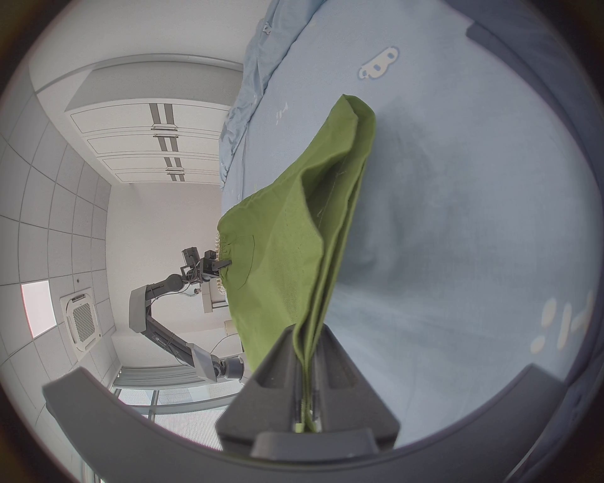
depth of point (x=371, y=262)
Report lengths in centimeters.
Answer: 13.7 cm
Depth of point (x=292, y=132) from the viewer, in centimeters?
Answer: 24.9 cm
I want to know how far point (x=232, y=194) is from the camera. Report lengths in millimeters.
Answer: 779 mm
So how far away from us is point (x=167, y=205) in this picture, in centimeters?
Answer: 206.9 cm
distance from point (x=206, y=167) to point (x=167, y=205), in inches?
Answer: 39.6 in
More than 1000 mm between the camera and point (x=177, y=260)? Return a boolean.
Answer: true
